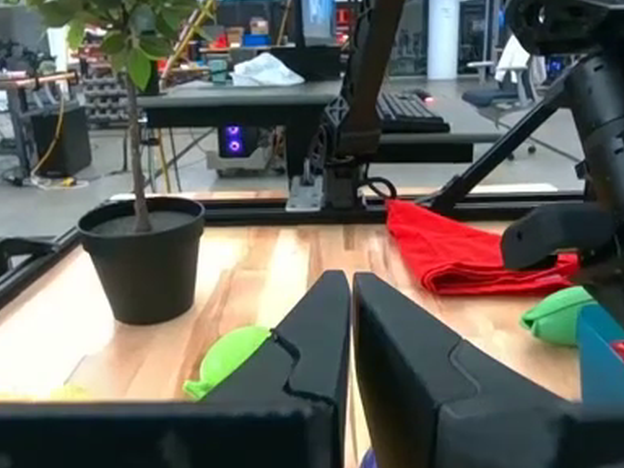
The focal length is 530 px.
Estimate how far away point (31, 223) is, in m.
3.095
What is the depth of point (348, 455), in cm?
33.3
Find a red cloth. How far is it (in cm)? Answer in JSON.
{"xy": [450, 252], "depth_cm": 60.4}
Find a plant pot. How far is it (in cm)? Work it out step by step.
Position in the image: (143, 262)
Opposite edges: (94, 267), (197, 256)
Size in pixels = sqrt((197 - 94)^2 + (267 - 256)^2) = 104 px
True size: about 9.7 cm
Depth = focal length * true size / size in pixels = 530 * 9.7 / 104 = 49.4 cm
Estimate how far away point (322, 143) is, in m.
0.761
